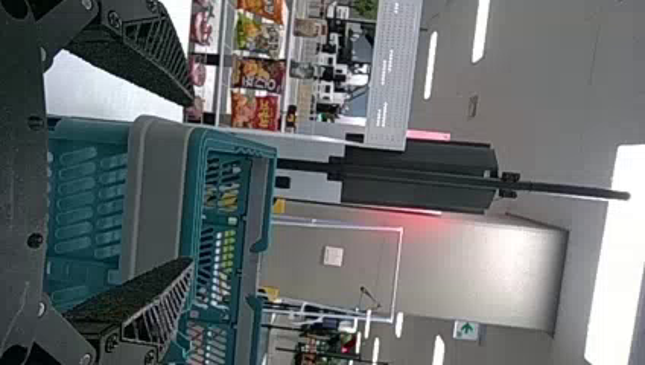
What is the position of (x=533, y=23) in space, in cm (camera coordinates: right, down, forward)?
(202.5, -151.8, 313.6)

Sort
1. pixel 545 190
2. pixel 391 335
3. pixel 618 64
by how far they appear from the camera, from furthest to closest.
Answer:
pixel 391 335 → pixel 618 64 → pixel 545 190

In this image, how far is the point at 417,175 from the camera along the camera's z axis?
147.8cm

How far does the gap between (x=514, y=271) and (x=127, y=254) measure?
2542 mm

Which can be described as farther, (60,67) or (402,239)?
(402,239)

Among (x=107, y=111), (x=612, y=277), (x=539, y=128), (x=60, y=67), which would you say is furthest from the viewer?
(x=539, y=128)

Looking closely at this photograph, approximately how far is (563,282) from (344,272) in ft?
4.89

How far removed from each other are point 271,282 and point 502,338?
2.04m

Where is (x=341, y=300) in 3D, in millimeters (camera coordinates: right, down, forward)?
(133, 839, 2315)

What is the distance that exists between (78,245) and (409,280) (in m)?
2.29

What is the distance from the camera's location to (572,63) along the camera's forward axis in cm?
258.1

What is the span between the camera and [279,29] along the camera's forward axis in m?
1.53

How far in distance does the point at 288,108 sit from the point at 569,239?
2.12 m

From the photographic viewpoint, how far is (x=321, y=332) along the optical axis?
3.48 m

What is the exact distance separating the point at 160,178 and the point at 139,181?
1.3 centimetres

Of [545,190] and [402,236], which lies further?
[402,236]

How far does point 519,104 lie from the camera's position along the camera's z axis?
10.272 ft

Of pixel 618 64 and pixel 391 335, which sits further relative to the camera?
pixel 391 335

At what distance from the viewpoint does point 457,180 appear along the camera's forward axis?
146.5 cm

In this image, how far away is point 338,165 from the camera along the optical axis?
1492mm

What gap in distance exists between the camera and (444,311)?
227.1cm

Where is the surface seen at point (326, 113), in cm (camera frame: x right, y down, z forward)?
(4.3, -80.5, 391.1)

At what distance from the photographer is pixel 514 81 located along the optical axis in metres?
3.25
